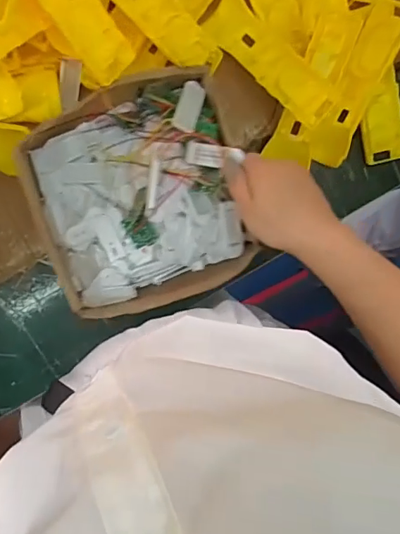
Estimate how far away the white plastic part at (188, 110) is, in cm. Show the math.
Opposite edges: (197, 81), (180, 131)
Physical size: about 5.0 cm
Size in pixels = sqrt((197 - 180)^2 + (131 - 81)^2) = 53 px
Focal length: about 480 px
Depth = focal length * physical size / size in pixels = 480 * 5.0 / 53 = 45.3 cm
